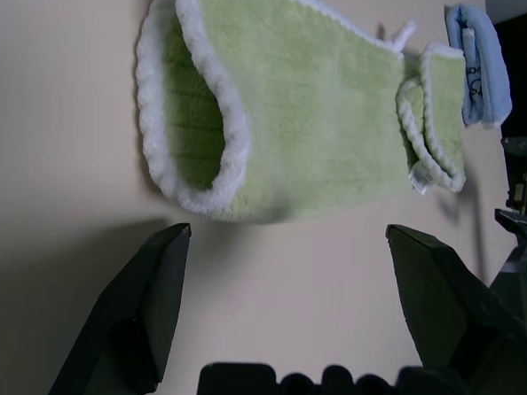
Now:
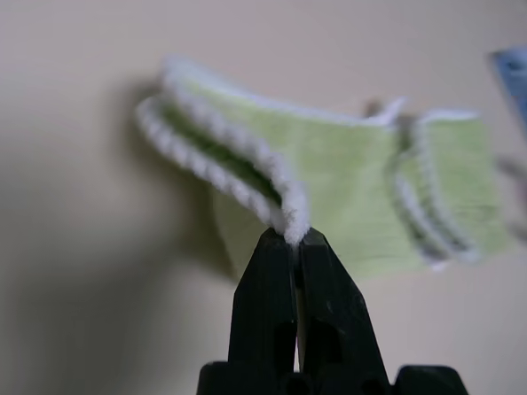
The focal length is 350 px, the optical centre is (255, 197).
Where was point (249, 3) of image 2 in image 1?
out of view
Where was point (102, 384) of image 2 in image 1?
out of view
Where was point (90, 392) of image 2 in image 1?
out of view
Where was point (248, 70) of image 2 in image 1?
out of view
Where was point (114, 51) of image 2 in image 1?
out of view
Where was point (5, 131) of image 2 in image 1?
out of view
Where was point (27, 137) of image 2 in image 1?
out of view
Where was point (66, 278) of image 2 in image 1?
out of view
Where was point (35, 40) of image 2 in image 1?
out of view
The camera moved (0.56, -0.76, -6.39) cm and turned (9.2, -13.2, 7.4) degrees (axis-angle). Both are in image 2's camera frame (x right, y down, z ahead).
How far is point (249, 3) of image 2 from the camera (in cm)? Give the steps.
Match in image 1: out of view, so can't triangulate
Depth by eye ≈ 28.8 cm
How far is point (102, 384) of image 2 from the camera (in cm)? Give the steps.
Match in image 1: out of view, so can't triangulate
Depth by eye ≈ 16.2 cm
